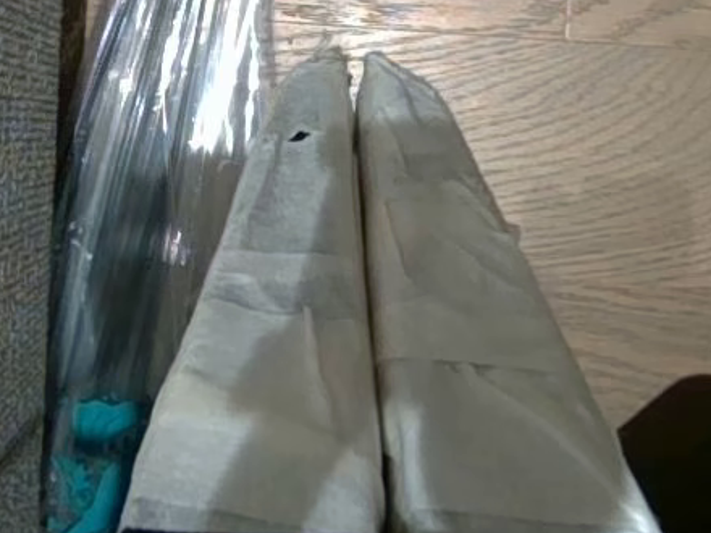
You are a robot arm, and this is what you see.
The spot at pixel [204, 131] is 2.3 inches above the floor.
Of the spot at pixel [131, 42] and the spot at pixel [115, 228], the spot at pixel [131, 42] is lower.
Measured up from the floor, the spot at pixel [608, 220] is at 0.0 inches.
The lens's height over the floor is 22.9 inches.
